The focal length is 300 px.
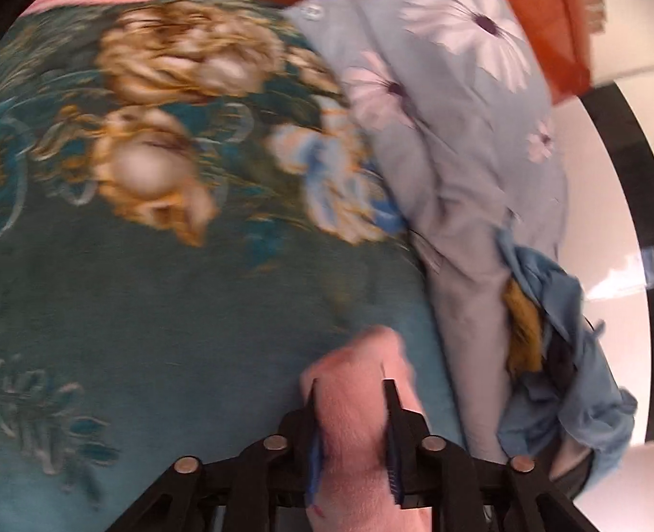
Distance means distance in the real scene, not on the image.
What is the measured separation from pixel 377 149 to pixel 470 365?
0.285 meters

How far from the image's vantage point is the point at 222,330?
0.182 metres

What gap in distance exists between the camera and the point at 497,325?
31.9 centimetres

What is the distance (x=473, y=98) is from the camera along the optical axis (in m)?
0.297

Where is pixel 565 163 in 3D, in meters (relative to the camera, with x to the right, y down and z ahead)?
(1.189, -0.587, 1.080)

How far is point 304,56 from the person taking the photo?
0.324 meters

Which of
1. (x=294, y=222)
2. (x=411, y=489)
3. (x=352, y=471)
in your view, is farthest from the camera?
(x=294, y=222)

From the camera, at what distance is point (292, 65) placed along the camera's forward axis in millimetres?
306

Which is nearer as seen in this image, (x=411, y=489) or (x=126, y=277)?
(x=411, y=489)

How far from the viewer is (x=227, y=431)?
6.25 inches

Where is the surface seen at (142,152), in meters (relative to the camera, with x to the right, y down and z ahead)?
(-0.135, -0.088, 0.174)

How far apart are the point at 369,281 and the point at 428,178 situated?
15.2 cm

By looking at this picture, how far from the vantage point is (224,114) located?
230mm

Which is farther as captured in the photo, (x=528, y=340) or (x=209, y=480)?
(x=528, y=340)

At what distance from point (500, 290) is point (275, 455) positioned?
13.40 inches

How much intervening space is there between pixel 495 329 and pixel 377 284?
0.551 feet

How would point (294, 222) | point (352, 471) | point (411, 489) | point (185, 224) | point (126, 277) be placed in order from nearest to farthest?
1. point (411, 489)
2. point (352, 471)
3. point (126, 277)
4. point (185, 224)
5. point (294, 222)

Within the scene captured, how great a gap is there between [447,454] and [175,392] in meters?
0.152

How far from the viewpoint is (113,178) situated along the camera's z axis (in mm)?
157

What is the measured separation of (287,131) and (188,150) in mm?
111

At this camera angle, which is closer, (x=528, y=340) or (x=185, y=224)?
(x=185, y=224)

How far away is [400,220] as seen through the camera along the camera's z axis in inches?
14.08

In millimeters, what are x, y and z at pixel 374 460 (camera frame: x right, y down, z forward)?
(15, 64, 82)
